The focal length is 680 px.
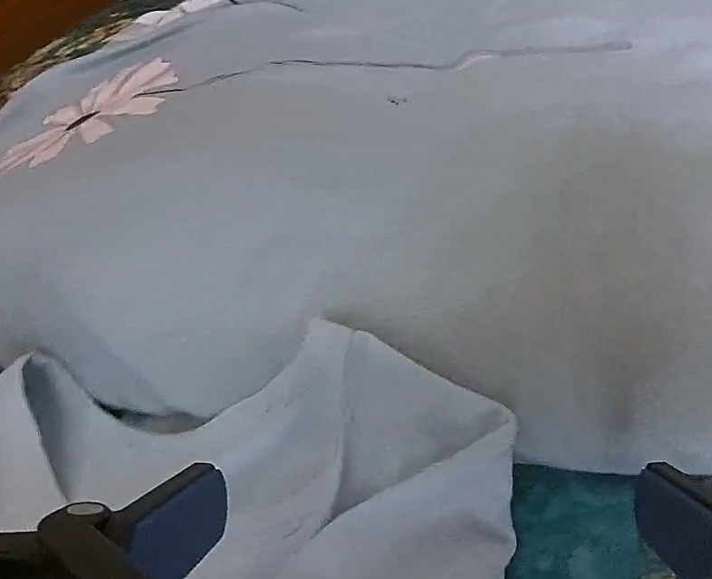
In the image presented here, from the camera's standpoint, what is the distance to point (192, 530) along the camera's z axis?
4.49 inches

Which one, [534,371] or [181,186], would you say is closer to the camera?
[534,371]

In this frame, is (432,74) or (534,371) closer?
(534,371)

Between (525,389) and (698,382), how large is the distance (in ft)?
0.156

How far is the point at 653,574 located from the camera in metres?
0.157

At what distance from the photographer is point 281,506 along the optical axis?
189 millimetres

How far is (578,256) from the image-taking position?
186mm

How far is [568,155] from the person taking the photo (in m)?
0.228

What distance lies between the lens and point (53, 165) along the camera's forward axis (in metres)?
0.336

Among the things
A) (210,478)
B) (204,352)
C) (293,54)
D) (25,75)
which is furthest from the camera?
(25,75)

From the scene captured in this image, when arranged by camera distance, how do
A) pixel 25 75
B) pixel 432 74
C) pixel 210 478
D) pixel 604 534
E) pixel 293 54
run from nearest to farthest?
pixel 210 478
pixel 604 534
pixel 432 74
pixel 293 54
pixel 25 75

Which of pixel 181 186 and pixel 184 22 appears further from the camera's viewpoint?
pixel 184 22

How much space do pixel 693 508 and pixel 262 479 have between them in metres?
0.136

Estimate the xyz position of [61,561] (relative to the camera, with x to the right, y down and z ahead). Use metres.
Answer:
(-0.039, 0.034, 0.077)

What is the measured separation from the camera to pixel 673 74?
0.866 ft

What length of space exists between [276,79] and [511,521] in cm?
29.0

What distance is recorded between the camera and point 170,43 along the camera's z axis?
0.510 metres

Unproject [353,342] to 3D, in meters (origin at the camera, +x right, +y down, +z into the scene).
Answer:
(-0.001, 0.015, 0.189)

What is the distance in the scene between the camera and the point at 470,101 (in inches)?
11.40

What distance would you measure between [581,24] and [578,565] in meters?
0.292

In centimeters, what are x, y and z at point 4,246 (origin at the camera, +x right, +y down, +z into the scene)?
(-17.0, -2.1, 29.5)
